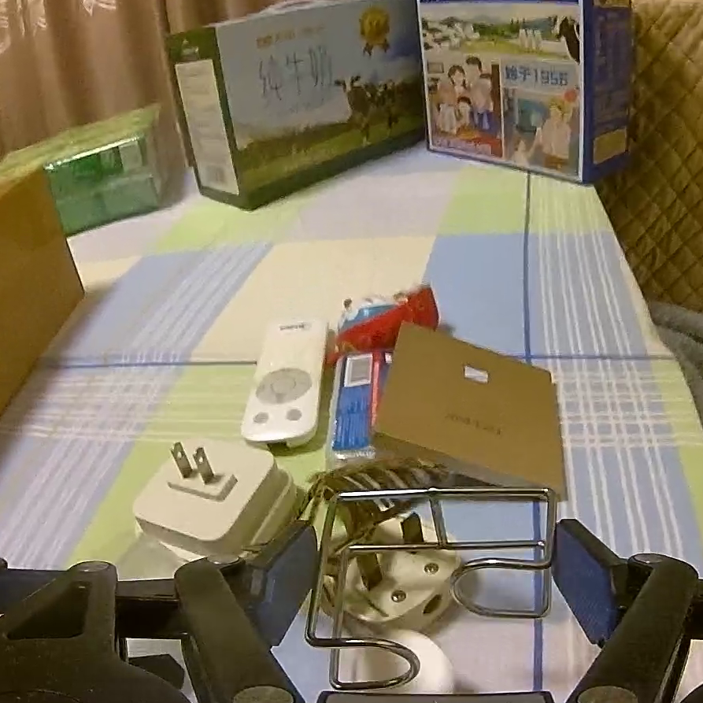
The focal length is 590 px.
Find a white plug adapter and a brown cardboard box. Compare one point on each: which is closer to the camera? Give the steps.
White plug adapter: at (220, 501), depth ≈ 23.4 cm
Brown cardboard box: at (468, 408), depth ≈ 27.5 cm
Depths: 23.4 < 27.5
Answer: white plug adapter
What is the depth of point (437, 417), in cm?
26.4
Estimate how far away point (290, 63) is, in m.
0.526
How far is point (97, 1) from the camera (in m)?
1.196
